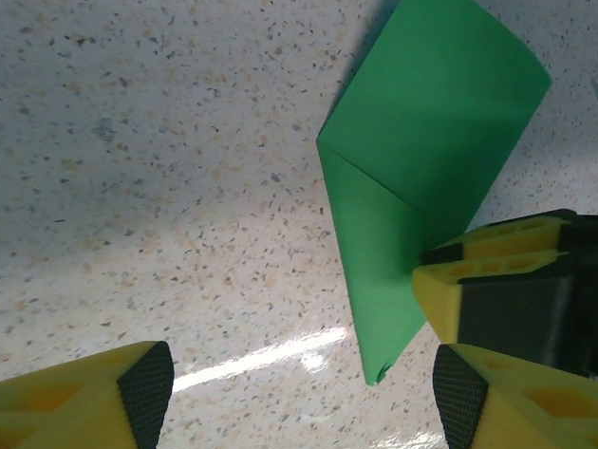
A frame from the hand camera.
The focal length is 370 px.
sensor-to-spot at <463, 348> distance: 3.3 inches
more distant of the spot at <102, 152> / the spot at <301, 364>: The spot at <301, 364>
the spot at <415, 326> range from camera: 8.4 inches
